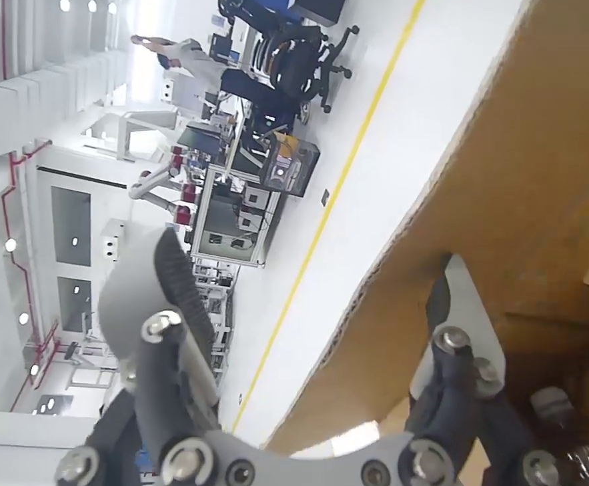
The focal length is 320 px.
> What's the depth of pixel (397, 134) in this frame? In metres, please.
1.72 m
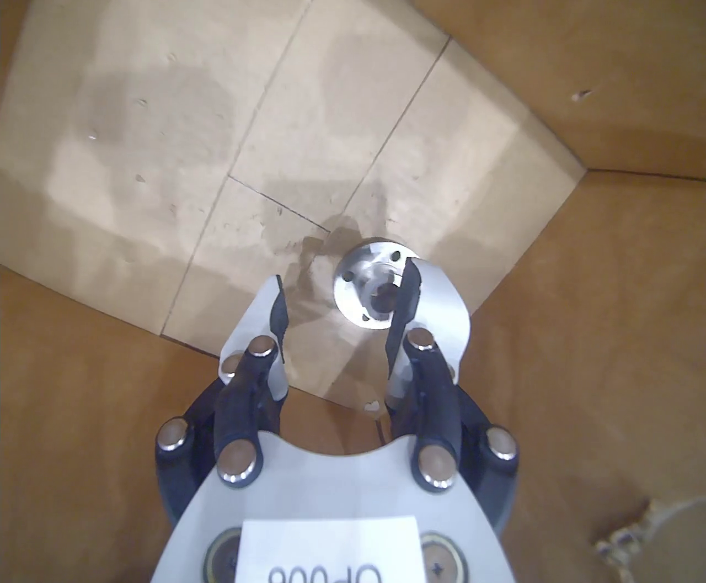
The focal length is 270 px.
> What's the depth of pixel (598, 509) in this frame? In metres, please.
0.08 m
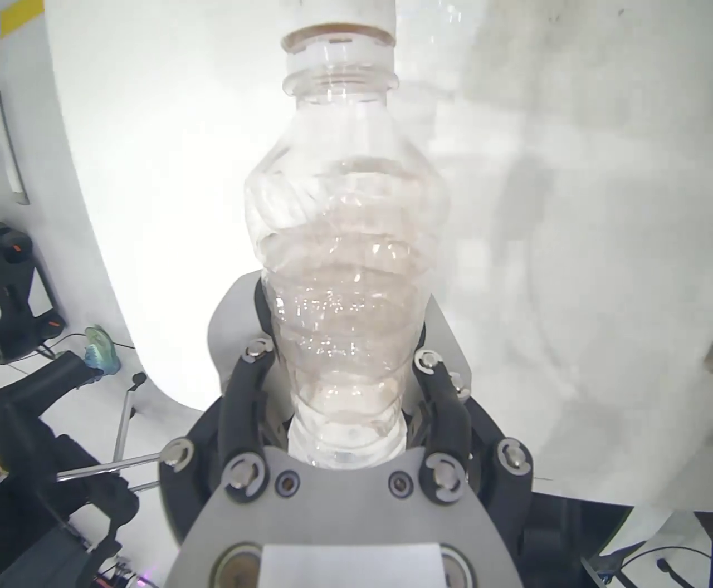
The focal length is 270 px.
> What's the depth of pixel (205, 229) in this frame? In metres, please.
0.18 m
